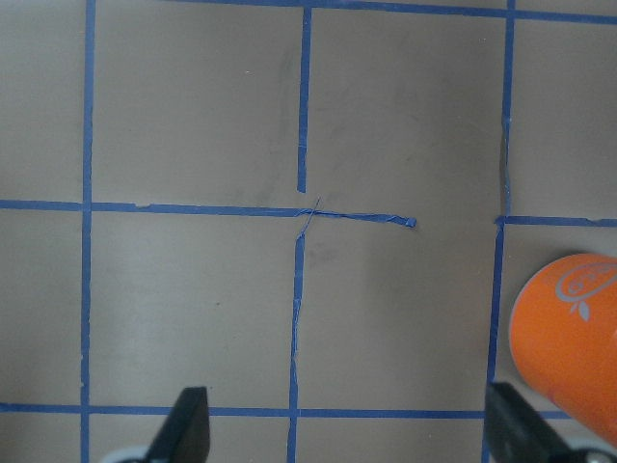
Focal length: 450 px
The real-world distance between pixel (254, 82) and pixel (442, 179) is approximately 0.244 meters.
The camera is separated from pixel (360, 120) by 0.516 meters.
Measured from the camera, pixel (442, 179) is 0.524 meters away.
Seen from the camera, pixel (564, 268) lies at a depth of 0.493 meters.
